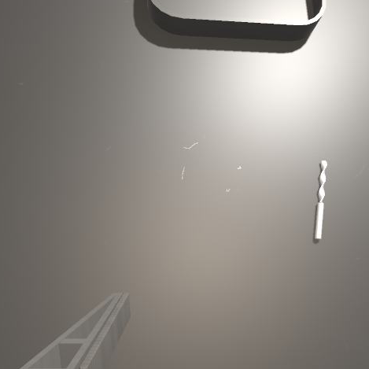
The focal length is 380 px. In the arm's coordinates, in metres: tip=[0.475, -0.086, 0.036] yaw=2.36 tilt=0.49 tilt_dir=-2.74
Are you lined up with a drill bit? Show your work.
Drill bit: pixel (320, 204)
Going straight down, the gripper lands at: (216, 290)
Offset right in the image ≈ 0.068 m
Offset up in the image ≈ 0.053 m
Image right, in the arm's axes = (cos(yaw), sin(yaw)) = (cos(2.36), sin(2.36)) = (-0.710, 0.704)
Image up, in the arm's axes = (-sin(yaw), cos(yaw)) = (-0.704, -0.710)
Move = offset right × image right + offset up × image up = 0.068 × (-0.710, 0.704) + 0.053 × (-0.704, -0.710) = (-0.086, 0.010) m
New position = tip + move = (0.475, -0.086) + (-0.086, 0.010) = (0.389, -0.076) m
Distance to move = √((-0.086)² + 0.010²) = 0.087 m
Lined up (within 0.02 m)? 0.087 ≥ 0.02, so no
